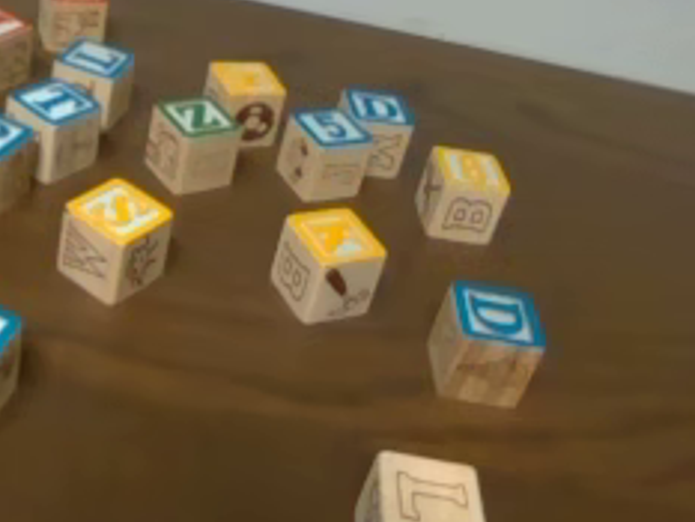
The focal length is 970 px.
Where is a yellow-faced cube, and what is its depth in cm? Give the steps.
Pixel: (463, 183)
Opposite edges: (454, 241), (470, 153)
Span in the image = sqrt((470 - 454)**2 + (241 - 153)**2) = 89 px
True span ~ 4.0 cm
Distance from the camera = focal length * true span / span in the image = 970 * 4.0 / 89 = 43.6 cm
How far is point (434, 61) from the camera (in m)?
0.595
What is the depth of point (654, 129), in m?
0.579
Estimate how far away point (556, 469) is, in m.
0.334
